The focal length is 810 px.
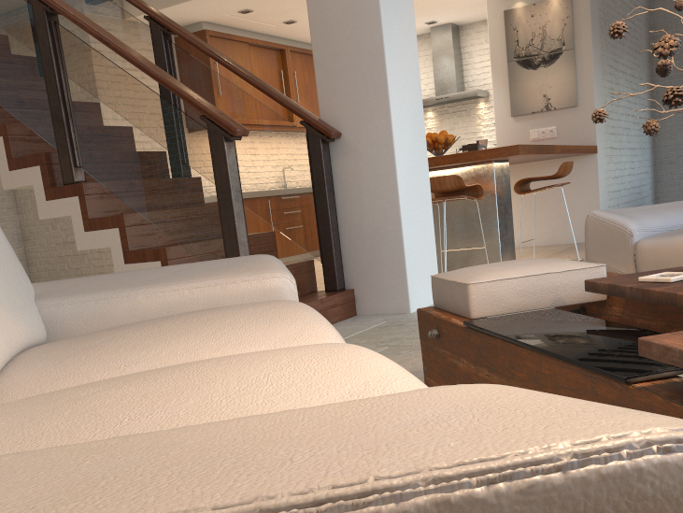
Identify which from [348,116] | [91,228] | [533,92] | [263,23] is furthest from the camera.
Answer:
[263,23]

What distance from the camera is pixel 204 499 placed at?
36 centimetres

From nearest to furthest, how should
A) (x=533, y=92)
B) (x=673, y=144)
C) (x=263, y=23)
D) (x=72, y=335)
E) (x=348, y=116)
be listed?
(x=72, y=335), (x=348, y=116), (x=533, y=92), (x=263, y=23), (x=673, y=144)

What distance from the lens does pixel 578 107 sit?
26.9ft

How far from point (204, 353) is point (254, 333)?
0.12 meters

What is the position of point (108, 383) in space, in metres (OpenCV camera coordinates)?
(-0.35, 0.19, 1.19)

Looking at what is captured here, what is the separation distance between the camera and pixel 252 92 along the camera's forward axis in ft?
33.6

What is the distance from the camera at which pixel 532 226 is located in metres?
8.52

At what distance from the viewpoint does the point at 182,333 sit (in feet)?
5.38

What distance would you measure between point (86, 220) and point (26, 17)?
1101mm

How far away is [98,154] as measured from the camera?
4.36 meters

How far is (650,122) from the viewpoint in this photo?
1589 millimetres

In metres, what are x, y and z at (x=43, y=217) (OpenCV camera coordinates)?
(-1.64, -0.21, 4.56)

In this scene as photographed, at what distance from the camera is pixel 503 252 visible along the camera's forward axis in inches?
259

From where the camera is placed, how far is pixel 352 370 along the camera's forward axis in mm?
1025

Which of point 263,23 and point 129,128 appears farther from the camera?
point 263,23

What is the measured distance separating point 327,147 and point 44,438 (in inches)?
155

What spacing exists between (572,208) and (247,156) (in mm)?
4377

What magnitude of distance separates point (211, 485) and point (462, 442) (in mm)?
128

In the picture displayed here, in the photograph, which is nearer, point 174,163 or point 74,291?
point 74,291

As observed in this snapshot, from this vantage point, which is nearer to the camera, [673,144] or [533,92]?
[533,92]

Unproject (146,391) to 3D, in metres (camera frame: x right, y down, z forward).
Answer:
(-0.26, 0.18, 1.06)

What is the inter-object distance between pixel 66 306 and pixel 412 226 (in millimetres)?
2820
